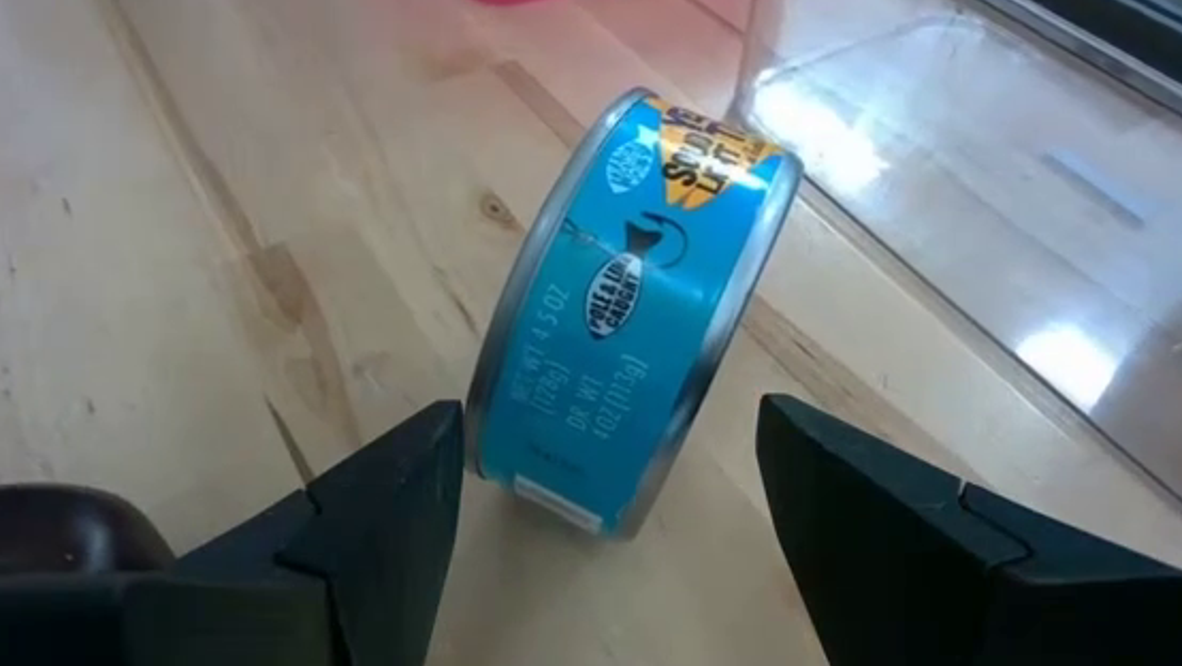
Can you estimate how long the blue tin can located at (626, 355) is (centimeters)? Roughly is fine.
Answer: 7cm
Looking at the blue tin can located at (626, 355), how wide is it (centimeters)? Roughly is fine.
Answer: 3cm
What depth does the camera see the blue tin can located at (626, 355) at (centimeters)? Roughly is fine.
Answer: 10cm
